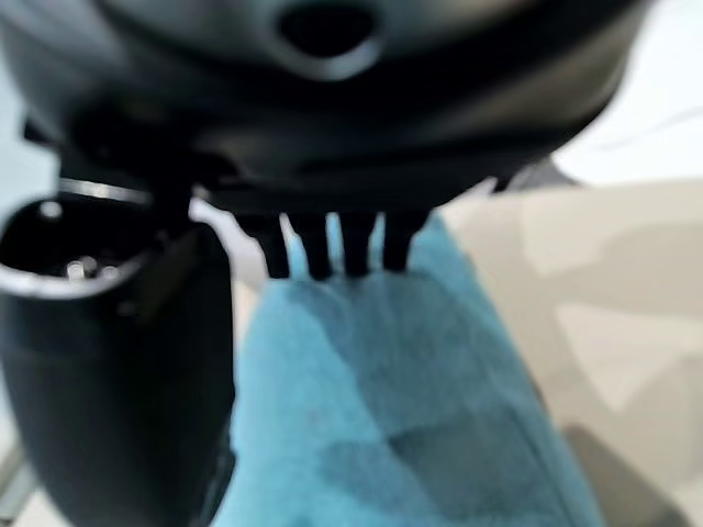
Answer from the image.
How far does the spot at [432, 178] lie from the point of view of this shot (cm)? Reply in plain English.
Depth: 6.6cm.
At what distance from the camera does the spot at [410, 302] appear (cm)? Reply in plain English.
The spot at [410, 302] sits about 16.1cm away.
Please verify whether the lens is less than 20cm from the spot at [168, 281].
yes
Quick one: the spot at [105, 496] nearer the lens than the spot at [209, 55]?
no
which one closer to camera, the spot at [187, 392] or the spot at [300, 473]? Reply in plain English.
The spot at [187, 392] sits closer.
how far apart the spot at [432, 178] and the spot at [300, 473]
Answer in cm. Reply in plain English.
I'd say 11.8cm.
